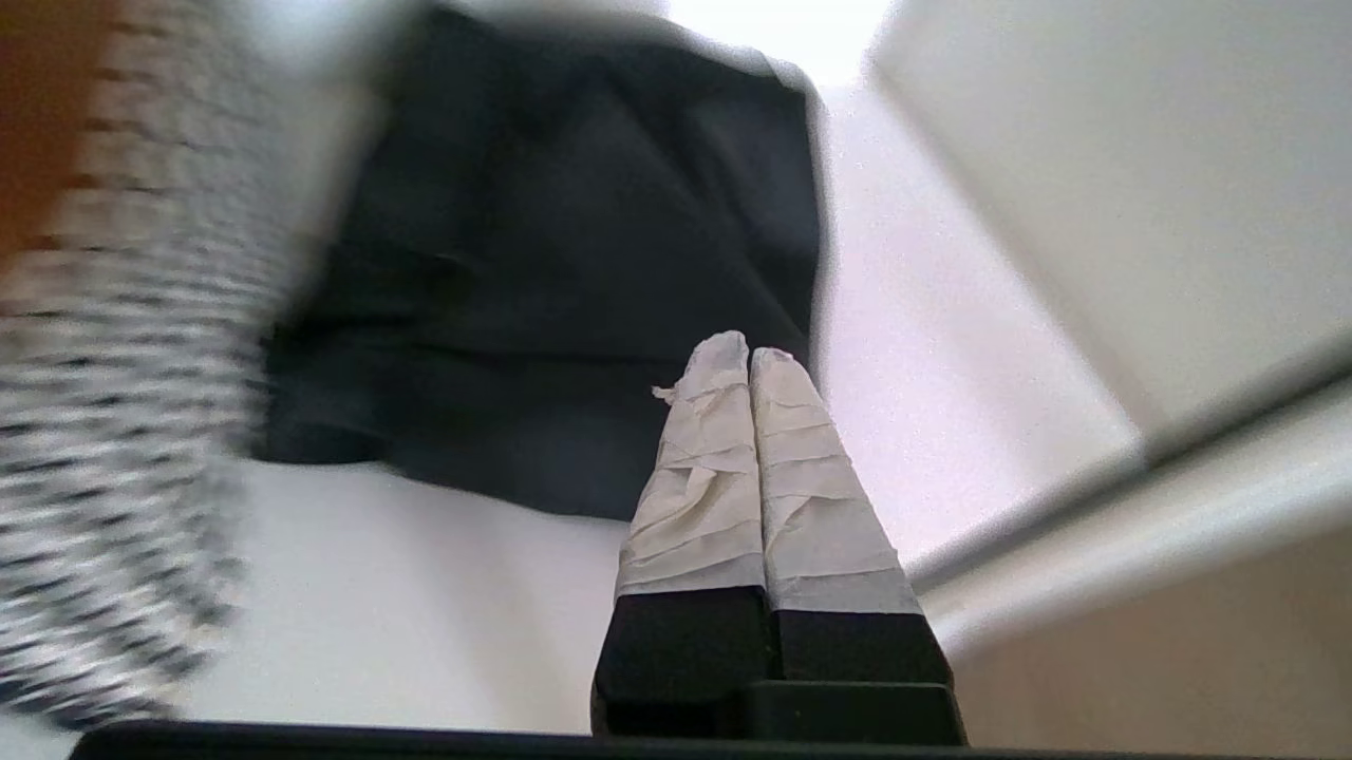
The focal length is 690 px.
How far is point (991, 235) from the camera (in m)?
0.673
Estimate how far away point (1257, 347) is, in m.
0.521
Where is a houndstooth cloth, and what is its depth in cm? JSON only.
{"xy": [138, 307], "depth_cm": 22.8}
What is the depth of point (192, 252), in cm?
25.3
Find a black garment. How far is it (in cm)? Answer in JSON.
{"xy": [579, 228], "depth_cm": 39.6}
